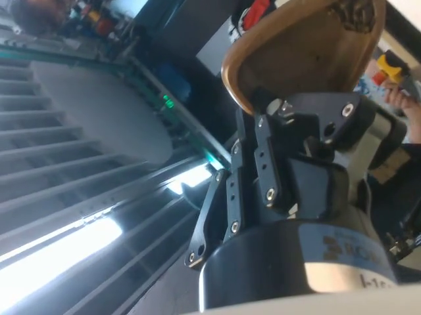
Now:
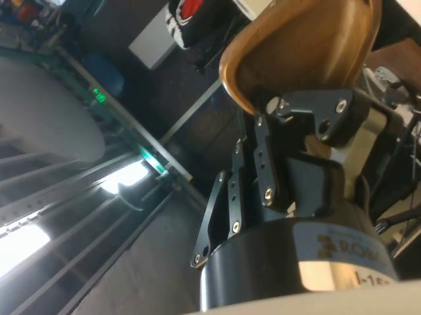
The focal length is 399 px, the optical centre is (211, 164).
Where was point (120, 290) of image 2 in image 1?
[182, 284]
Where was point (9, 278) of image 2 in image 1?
[85, 266]
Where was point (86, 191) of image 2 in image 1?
[154, 191]
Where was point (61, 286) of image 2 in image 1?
[130, 276]
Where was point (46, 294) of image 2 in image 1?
[116, 283]
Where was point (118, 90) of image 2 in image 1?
[186, 97]
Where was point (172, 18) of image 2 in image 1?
[234, 30]
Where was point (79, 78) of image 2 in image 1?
[151, 85]
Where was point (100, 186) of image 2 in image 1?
[167, 186]
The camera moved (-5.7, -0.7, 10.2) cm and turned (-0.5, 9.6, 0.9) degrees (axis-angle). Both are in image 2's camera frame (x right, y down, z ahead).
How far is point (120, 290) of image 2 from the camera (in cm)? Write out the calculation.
Same point in image 1: (182, 284)
Lens distortion: small
Without the rotation = (182, 284) rotated by (0.5, -9.6, -0.9) degrees = (115, 284)
Disparity in y = 284 − 290 = -6 px, too small to triangulate
Depth by eye ≈ 269.4 cm
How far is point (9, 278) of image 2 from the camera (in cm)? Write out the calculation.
Same point in image 1: (85, 266)
Lens distortion: small
Without the rotation = (85, 266) rotated by (0.5, -9.6, -0.9) degrees = (9, 272)
Disparity in y = 272 − 278 = -6 px, too small to triangulate
Depth by eye ≈ 204.9 cm
